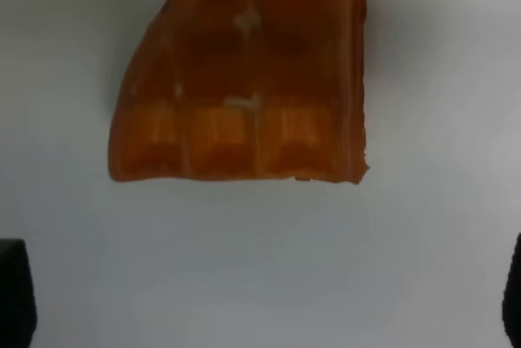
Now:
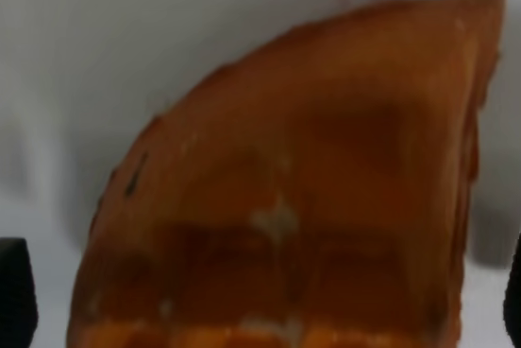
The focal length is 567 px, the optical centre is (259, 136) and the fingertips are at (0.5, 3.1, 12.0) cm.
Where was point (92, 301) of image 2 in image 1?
[134, 86]
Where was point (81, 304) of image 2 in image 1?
[126, 89]
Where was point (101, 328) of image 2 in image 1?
[137, 106]
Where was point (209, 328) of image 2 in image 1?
[204, 105]
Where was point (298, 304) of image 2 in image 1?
[259, 81]
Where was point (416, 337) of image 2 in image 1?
[329, 103]
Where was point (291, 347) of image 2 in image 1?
[254, 116]
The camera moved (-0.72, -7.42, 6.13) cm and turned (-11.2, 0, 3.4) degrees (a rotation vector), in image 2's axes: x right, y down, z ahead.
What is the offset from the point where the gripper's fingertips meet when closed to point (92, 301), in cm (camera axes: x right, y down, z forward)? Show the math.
Match in image 1: (134, 86)
Lens distortion: small
With the camera's turn undone = (134, 86) rotated by (11.2, 0, -3.4) degrees = (123, -21)
Shift in y = -21 - 301 = -322 px
Pixels from centre = -21 - 136 = -157 px
Depth = (focal length * move down - pixels from centre * move ahead) / shift = (567 * (-7.42) - (-157) * 6.13) / (-322) = (-4207.14 - (-962.41)) / (-322) = -3244.73 / (-322) = 10.1 cm
Right of the camera = (x - centre x) * depth / focal length = (92 - 259) * 10.1 / 567 = -3.0 cm
Down from the camera = (y - centre y) * depth / focal length = (301 - 136) * 10.1 / 567 = 2.9 cm
Offset = (right, down, depth) - fingertips = (-3.0, 2.9, 10.1) - (0.5, 3.1, 12.0) = (-3.5, -0.2, -1.9) cm
Between the fingers? maybe
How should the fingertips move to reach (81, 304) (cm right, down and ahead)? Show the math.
Match in image 1: (126, 89)
Lens distortion: small
With the camera's turn undone = (126, 89) rotated by (11.2, 0, -3.4) degrees = (115, -17)
Shift in y = -17 - 304 = -321 px
Pixels from centre = -17 - 136 = -153 px
Depth = (focal length * move down - pixels from centre * move ahead) / shift = (567 * (-7.42) - (-153) * 6.13) / (-321) = (-4207.14 - (-937.89)) / (-321) = -3269.25 / (-321) = 10.2 cm
Right of the camera = (x - centre x) * depth / focal length = (81 - 259) * 10.2 / 567 = -3.2 cm
Down from the camera = (y - centre y) * depth / focal length = (304 - 136) * 10.2 / 567 = 3.0 cm
Offset = (right, down, depth) - fingertips = (-3.2, 3.0, 10.2) - (0.5, 3.1, 12.0) = (-3.7, -0.1, -1.8) cm
Between the fingers? maybe
